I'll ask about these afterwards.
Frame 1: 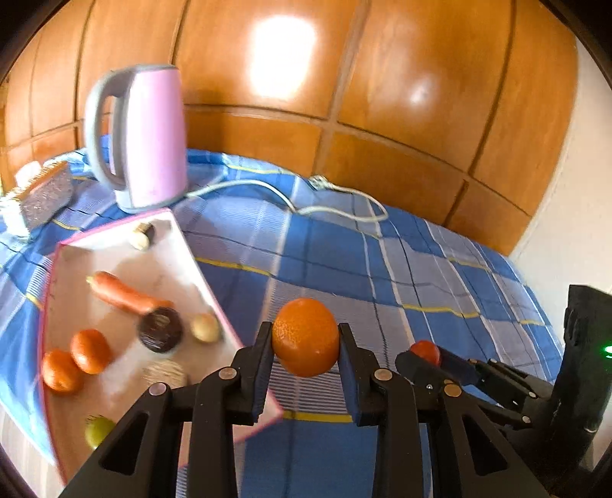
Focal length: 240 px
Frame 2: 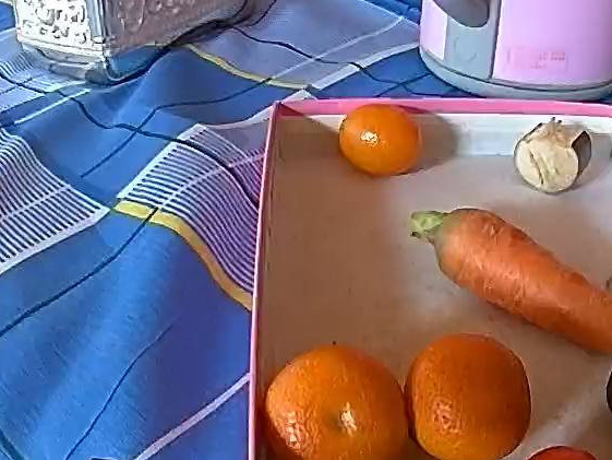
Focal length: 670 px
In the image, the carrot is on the right.
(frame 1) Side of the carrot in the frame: left.
